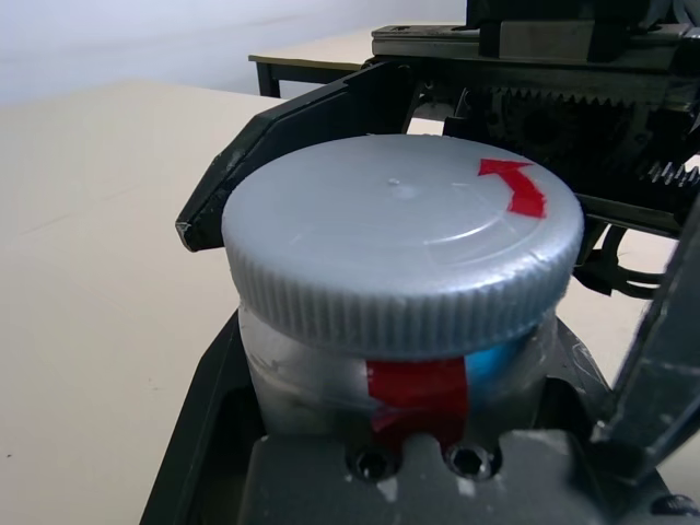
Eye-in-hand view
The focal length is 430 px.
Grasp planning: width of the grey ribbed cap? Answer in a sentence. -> It's about 5.5 centimetres across.
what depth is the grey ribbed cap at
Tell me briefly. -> Somewhere near 6.5 centimetres.
